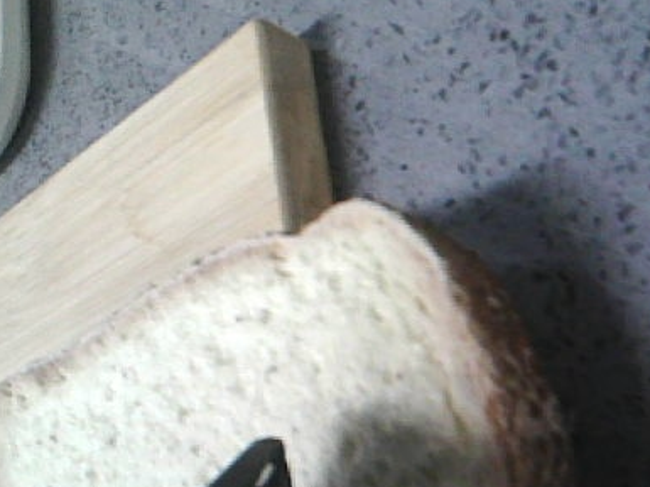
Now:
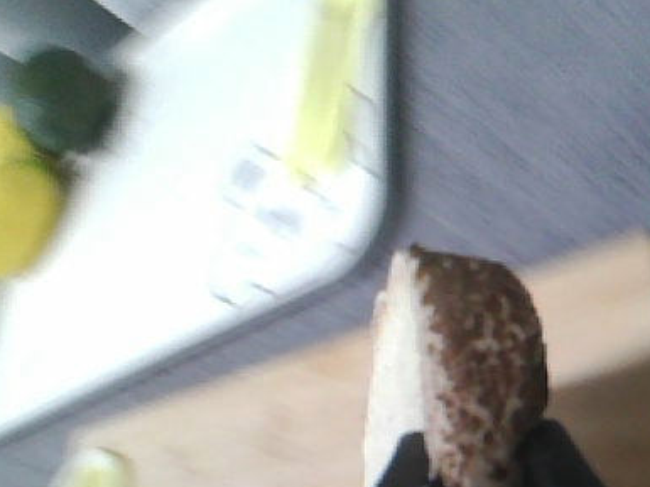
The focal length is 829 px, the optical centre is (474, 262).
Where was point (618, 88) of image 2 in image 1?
out of view
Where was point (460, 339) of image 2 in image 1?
moved
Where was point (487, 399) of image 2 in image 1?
moved
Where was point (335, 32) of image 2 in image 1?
out of view
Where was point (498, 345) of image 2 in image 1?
moved
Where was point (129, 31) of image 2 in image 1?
out of view
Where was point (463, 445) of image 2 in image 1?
moved
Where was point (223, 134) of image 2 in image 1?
out of view
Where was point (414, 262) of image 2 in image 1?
moved
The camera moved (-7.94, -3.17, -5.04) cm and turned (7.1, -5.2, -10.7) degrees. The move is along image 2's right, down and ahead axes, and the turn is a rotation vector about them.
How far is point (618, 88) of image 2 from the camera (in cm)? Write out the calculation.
Same point in image 1: out of view, so can't triangulate
Depth ≈ 31.8 cm
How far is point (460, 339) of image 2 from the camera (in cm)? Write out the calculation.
Same point in image 1: it moved, so can't triangulate
Depth ≈ 10.0 cm
